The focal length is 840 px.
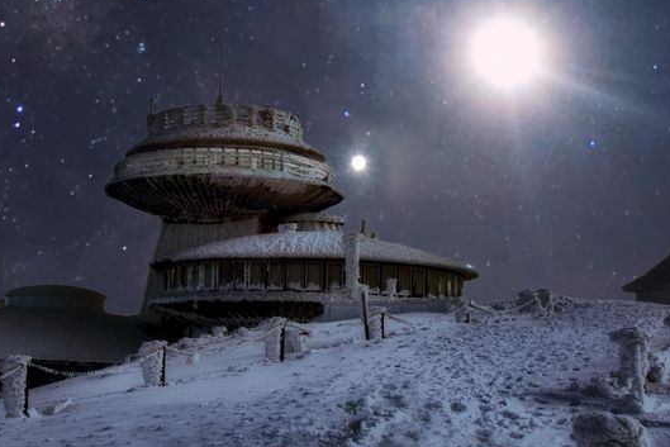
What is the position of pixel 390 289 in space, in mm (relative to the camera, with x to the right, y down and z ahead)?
(2198, 2700, 34499)

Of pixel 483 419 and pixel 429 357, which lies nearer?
pixel 483 419

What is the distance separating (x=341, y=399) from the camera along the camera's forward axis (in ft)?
37.9

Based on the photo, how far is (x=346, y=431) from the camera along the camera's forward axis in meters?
9.61

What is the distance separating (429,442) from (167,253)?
35.0m

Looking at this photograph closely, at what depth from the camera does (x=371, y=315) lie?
72.1 feet

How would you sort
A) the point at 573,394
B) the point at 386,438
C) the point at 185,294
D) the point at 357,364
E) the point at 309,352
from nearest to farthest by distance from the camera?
the point at 386,438, the point at 573,394, the point at 357,364, the point at 309,352, the point at 185,294

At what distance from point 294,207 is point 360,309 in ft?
53.7

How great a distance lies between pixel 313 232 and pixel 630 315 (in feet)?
62.6

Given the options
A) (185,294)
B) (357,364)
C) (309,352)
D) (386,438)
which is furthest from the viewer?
(185,294)

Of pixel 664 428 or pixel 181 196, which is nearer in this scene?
pixel 664 428

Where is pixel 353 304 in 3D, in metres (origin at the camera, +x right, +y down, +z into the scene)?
(0.59, 2.72, 28.24)

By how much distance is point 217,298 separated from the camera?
34486 millimetres

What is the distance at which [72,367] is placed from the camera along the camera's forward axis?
37.4 meters

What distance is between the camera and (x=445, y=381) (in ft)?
41.3

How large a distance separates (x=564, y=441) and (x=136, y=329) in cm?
3469

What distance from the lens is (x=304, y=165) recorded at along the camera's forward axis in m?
41.8

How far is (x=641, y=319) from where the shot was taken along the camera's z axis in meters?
19.0

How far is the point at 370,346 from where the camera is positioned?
18.2m

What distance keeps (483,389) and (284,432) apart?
343cm

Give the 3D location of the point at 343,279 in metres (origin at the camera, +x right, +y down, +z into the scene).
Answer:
(0.30, 2.27, 34.05)

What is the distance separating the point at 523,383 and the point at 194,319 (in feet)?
85.9

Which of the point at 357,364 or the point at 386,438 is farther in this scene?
the point at 357,364
